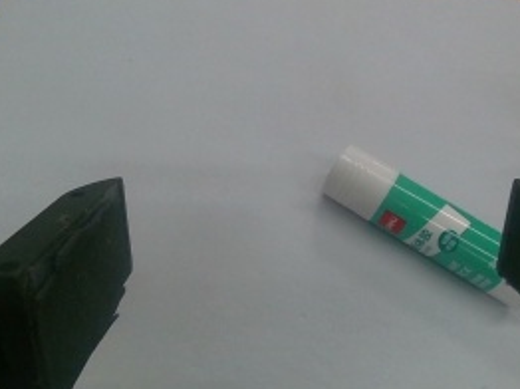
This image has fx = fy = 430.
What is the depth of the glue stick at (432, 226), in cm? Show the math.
Physical size ≈ 2.3 cm
Edges: (419, 250), (447, 203)
Size in the image = √((447 - 419)² + (250 - 203)²) = 55 px
Distance = focal length · physical size / size in the image = 430 · 2.3 / 55 = 18.0 cm
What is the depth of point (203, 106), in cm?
22.9
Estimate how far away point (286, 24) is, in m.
0.290
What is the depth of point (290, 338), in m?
0.162
